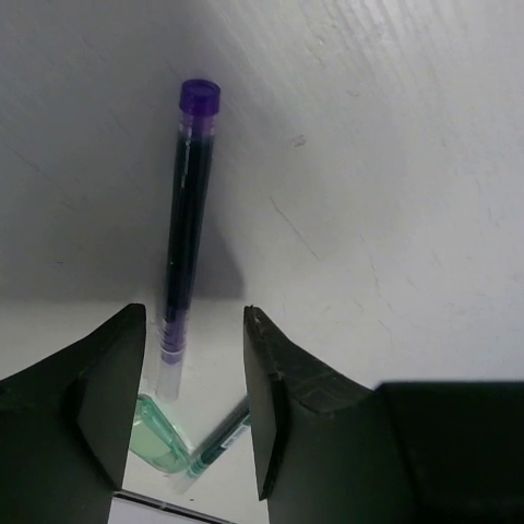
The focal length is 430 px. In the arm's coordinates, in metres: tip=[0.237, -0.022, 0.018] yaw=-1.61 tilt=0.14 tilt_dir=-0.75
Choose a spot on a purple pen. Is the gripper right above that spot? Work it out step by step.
Purple pen: at (189, 218)
Where the gripper would land: (191, 300)
Error right in the image ≈ 0.001 m
Error up in the image ≈ 0.038 m
Image right, in the arm's axes = (cos(yaw), sin(yaw)) = (cos(-1.61), sin(-1.61)) = (-0.039, -0.999)
Image up, in the arm's axes = (-sin(yaw), cos(yaw)) = (0.999, -0.039)
Move = error right × image right + error up × image up = 0.001 × (-0.039, -0.999) + 0.038 × (0.999, -0.039) = (0.038, -0.002) m
New position = tip + move = (0.237, -0.022) + (0.038, -0.002) = (0.275, -0.024) m
Distance to move = √(0.038² + (-0.002)²) = 0.038 m
Lined up (within 0.02 m)? 0.038 ≥ 0.02, so no
